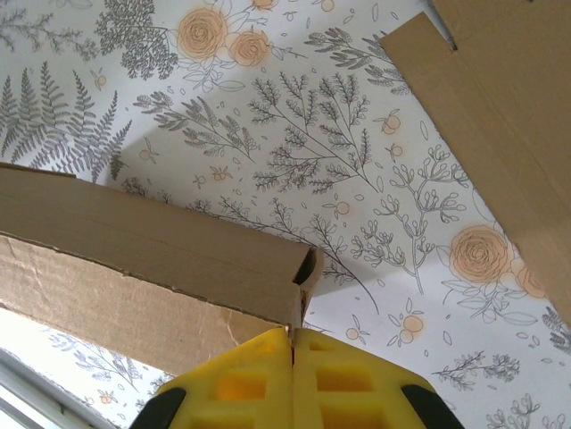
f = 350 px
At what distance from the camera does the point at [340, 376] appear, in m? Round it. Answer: ~0.07 metres.
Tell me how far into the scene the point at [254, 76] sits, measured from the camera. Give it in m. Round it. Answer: ~0.26 metres.
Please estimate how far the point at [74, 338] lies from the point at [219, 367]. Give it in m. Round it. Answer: ~0.28 metres.
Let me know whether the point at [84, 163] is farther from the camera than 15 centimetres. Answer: Yes.
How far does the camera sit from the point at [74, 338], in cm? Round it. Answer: ~28 centimetres.
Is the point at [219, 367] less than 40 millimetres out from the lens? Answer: No.
